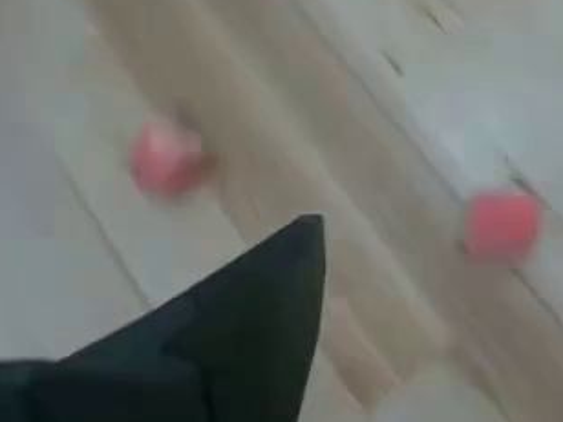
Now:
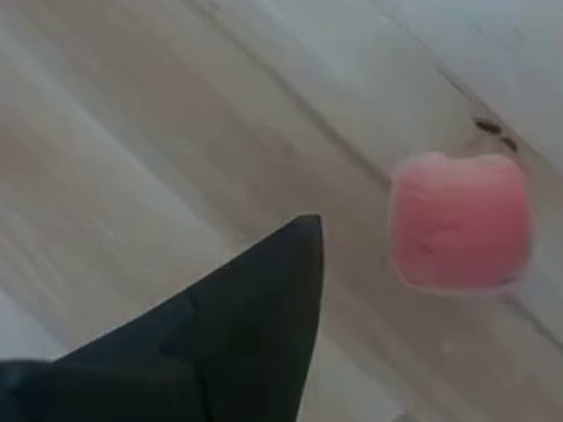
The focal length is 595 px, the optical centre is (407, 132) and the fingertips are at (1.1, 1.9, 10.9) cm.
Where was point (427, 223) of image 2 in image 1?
[481, 226]
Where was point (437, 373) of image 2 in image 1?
[475, 316]
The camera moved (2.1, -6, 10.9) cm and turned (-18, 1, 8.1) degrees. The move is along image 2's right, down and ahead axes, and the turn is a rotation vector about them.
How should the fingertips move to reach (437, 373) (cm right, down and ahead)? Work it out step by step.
Match in image 1: (475, 316)
Lens distortion: small
With the camera's turn undone = (475, 316) rotated by (18, -1, -8.1) degrees = (473, 114)
Shift in y = 114 − 373 = -259 px
Pixels from centre = 114 − 132 = -18 px
Depth = (focal length × move down − pixels from centre × move ahead) / shift = (595 × (-6) − (-18) × 10.9) / (-259) = (-3570 − (-196.2)) / (-259) = -3373.8 / (-259) = 13.0 cm
Right of the camera = (x − centre x) × depth / focal length = (437 − 407) × 13.0 / 595 = 0.7 cm
Down from the camera = (y − centre y) × depth / focal length = (373 − 132) × 13.0 / 595 = 5.3 cm
From the fingertips = (right, down, depth) − fingertips = (0.7, 5.3, 13.0) − (1.1, 1.9, 10.9) = (-0.4, 3.4, 2.1) cm
Between the fingers? no
